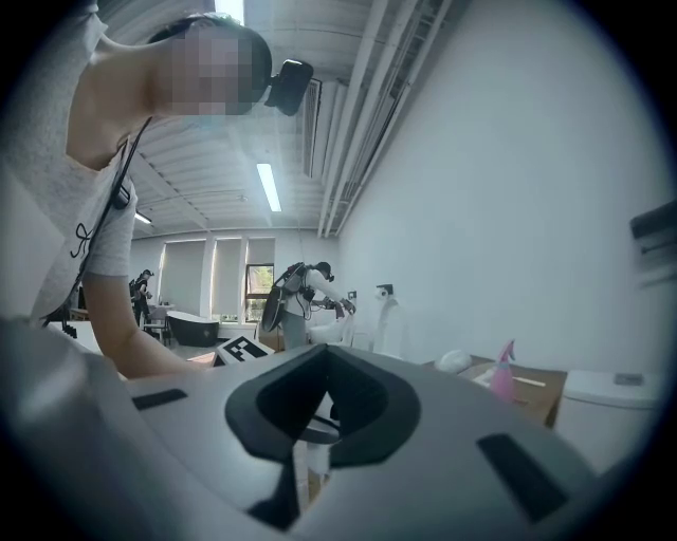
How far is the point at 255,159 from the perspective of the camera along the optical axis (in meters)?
1.72

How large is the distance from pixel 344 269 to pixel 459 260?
8.169 feet

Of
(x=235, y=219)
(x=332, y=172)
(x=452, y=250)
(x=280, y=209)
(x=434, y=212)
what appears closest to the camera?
(x=452, y=250)

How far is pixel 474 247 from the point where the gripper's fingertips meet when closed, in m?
0.91

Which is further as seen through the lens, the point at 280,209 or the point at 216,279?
the point at 216,279

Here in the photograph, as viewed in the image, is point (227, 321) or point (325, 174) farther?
point (227, 321)

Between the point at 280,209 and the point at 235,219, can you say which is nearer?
the point at 280,209

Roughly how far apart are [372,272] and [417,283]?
0.83 metres

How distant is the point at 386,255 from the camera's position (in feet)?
5.25

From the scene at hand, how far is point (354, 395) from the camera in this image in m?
0.07

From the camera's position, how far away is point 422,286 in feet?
3.56

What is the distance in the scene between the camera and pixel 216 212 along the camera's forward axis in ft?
8.68

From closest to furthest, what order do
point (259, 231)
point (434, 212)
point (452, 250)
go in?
point (452, 250), point (434, 212), point (259, 231)

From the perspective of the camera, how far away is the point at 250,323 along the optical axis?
307.9 cm

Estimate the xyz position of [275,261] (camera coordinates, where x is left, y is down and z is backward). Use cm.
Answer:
(140.2, -15.4, -340.2)

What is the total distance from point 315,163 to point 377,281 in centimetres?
162.2

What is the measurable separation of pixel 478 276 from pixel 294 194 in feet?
8.72

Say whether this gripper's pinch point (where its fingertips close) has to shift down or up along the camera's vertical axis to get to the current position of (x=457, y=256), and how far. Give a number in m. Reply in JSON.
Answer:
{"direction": "up", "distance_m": 0.122}

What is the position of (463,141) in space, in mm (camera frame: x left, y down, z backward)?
(-681, -696, -595)

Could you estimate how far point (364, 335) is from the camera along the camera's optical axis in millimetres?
2052

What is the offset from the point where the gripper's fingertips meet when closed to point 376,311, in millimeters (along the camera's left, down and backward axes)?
(-458, 467, -1767)

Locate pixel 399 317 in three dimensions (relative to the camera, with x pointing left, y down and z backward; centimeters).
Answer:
(-35.5, 28.9, -88.3)

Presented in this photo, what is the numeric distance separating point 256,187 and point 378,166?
5.950ft

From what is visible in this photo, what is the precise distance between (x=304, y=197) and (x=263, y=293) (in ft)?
7.14

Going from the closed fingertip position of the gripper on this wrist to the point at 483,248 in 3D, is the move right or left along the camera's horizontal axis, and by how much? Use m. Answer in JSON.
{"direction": "right", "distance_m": 0.707}

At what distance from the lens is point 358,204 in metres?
2.37

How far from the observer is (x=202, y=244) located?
301.0 centimetres
